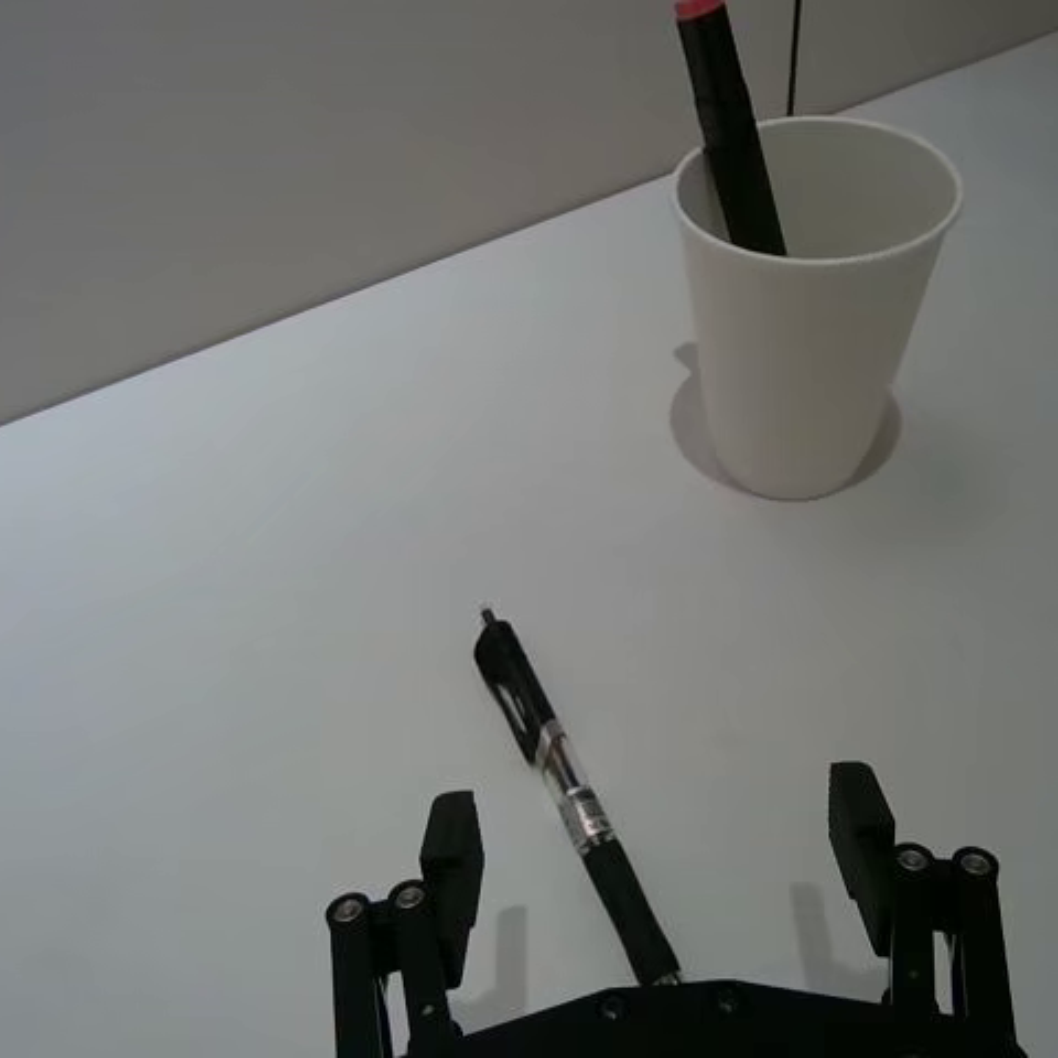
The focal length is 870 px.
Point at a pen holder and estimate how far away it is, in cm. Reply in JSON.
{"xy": [814, 311], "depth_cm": 25.8}
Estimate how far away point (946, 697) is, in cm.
27.6
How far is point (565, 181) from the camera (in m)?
0.469
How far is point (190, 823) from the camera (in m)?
0.257
